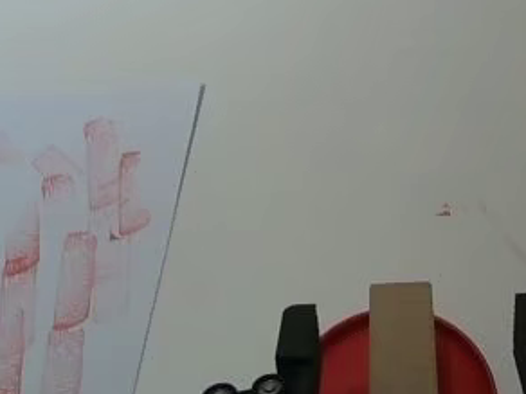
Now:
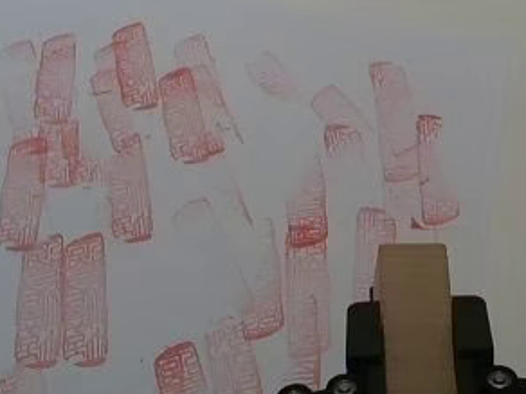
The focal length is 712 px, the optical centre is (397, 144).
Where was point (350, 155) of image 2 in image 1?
[61, 196]
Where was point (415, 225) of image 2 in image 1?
[112, 238]
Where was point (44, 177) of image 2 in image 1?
out of view
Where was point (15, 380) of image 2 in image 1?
out of view
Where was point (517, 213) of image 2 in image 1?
[199, 210]
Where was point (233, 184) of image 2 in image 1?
out of view
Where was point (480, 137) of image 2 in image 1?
[171, 161]
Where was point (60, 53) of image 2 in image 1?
out of view
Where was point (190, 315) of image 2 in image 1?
out of view
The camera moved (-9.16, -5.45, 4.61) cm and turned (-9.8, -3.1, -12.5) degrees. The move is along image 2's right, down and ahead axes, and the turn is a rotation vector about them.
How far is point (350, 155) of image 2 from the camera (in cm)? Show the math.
Match in image 1: (61, 196)
Lens distortion: small
With the camera's turn undone = (61, 196) rotated by (9.8, 3.1, 12.5) degrees = (113, 6)
Shift in x = 113 − 350 = -237 px
Pixels from centre = 113 − 397 = -284 px
Depth = (focal length × move right − pixels from centre × move ahead) ÷ shift = (712 × (-9.16) − (-284) × 4.61) ÷ (-237) = (-6521.92 − (-1309.24)) ÷ (-237) = -5212.68 ÷ (-237) = 22.0 cm
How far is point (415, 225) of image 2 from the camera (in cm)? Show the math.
Match in image 1: (112, 238)
Lens distortion: small
With the camera's turn undone = (112, 238) rotated by (9.8, 3.1, 12.5) degrees = (156, 58)
Shift in x = 156 − 415 = -259 px
Pixels from centre = 156 − 397 = -241 px
Depth = (focal length × move right − pixels from centre × move ahead) ÷ shift = (712 × (-9.16) − (-241) × 4.61) ÷ (-259) = (-6521.92 − (-1111.01)) ÷ (-259) = -5410.91 ÷ (-259) = 20.9 cm
